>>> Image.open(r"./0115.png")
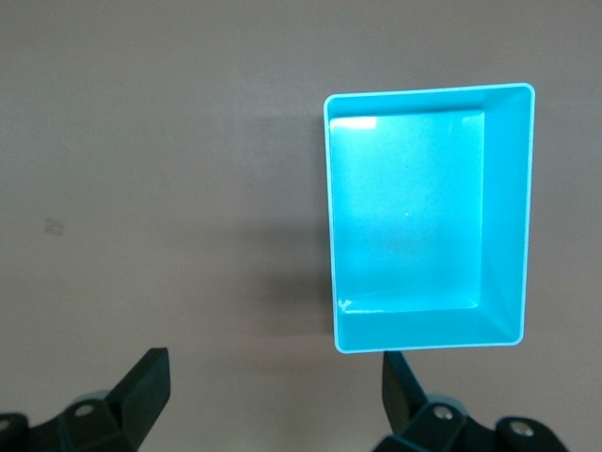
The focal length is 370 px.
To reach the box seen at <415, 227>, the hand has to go right.
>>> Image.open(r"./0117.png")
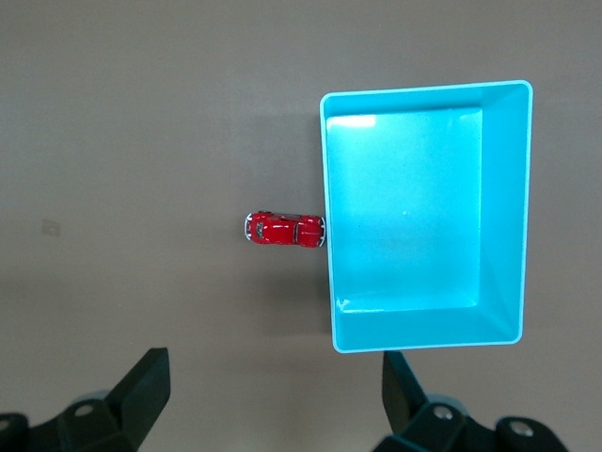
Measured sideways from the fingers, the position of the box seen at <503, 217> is 10.9 in right.
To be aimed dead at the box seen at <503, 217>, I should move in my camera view up.
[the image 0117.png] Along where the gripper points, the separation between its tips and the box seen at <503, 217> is 12.3 in.
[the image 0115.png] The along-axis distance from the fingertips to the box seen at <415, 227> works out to 14.8 in.
